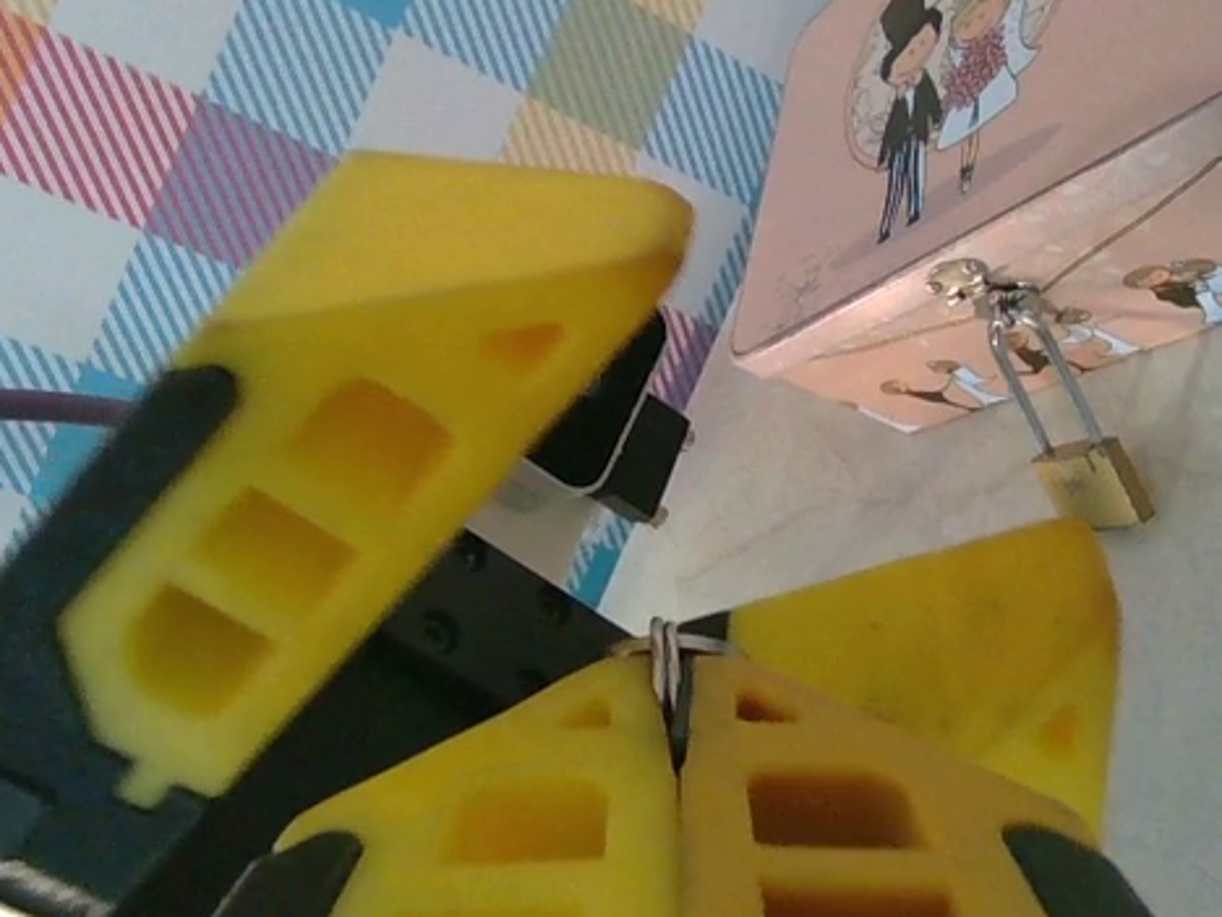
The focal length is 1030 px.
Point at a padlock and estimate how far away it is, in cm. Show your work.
Location: (1087, 474)
Edge pixels: (987, 293), (1116, 526)
Apparent span = √((1116 − 987)² + (526 − 293)²) = 266 px
Real span ≈ 7.9 cm
Depth = focal length × real span / apparent span = 1030 × 7.9 / 266 = 30.6 cm
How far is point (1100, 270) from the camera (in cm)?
29.4
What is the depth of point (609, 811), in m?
0.07
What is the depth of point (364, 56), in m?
0.63
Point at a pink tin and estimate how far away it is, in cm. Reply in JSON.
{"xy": [1176, 69], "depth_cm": 24.4}
